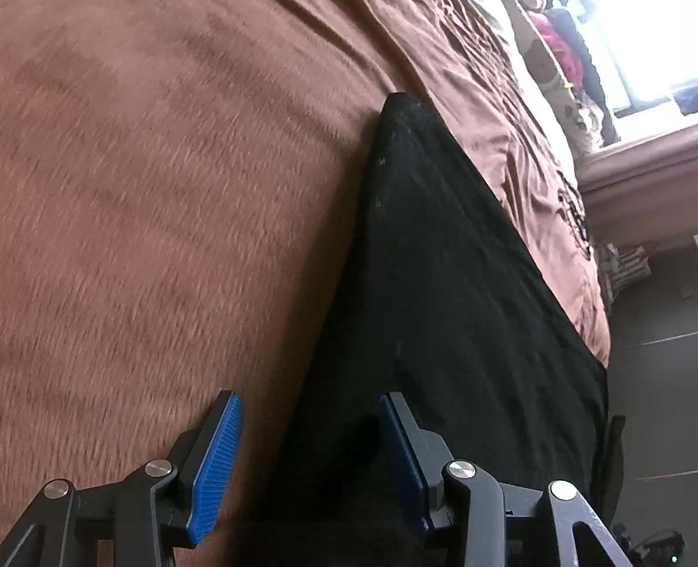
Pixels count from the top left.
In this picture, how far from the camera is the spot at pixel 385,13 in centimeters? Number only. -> 32.7
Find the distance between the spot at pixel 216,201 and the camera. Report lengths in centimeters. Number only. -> 13.4
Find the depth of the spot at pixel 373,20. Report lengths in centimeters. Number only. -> 29.3
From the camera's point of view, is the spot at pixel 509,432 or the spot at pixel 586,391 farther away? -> spot at pixel 586,391
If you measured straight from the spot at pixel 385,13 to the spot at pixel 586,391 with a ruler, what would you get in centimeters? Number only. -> 50.3
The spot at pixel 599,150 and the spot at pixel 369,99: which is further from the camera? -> spot at pixel 599,150
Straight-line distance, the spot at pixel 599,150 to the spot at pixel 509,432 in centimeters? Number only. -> 178.8
